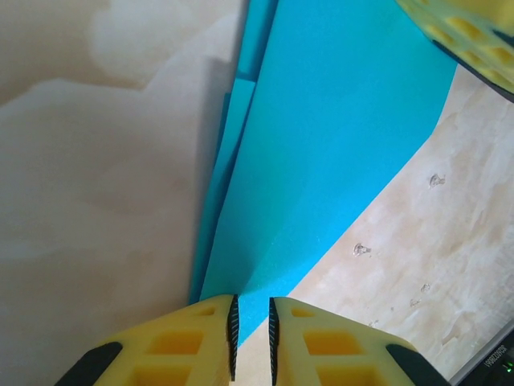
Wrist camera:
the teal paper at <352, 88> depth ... 96 mm
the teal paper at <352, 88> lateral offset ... right by 30 mm
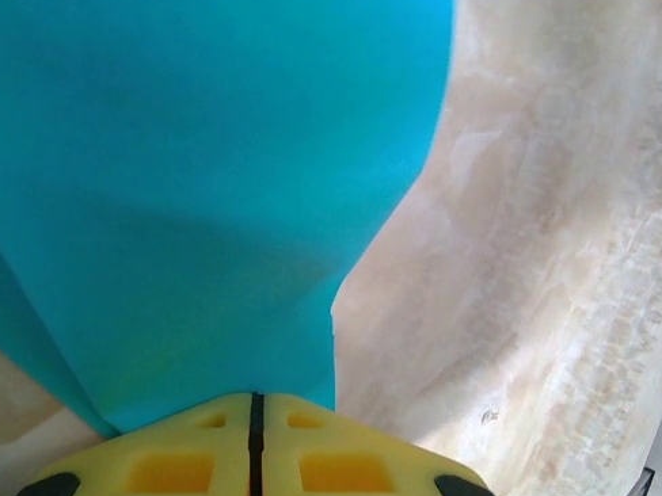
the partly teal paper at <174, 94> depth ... 67 mm
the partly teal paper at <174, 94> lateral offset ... left by 11 mm
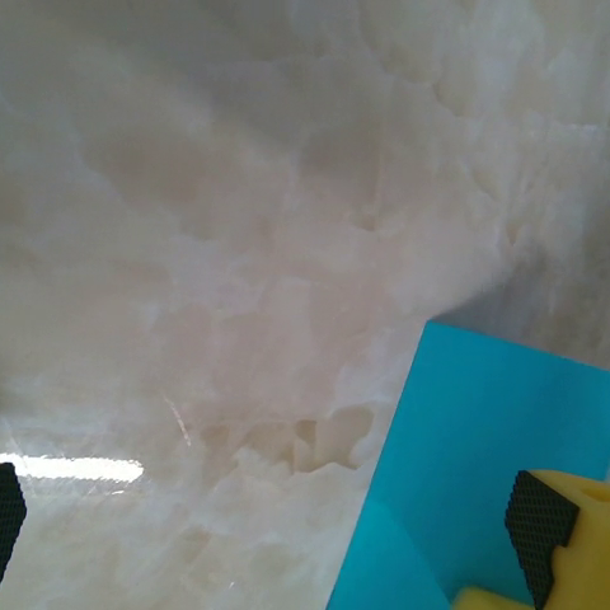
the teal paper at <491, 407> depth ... 181 mm
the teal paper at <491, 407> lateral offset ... right by 82 mm
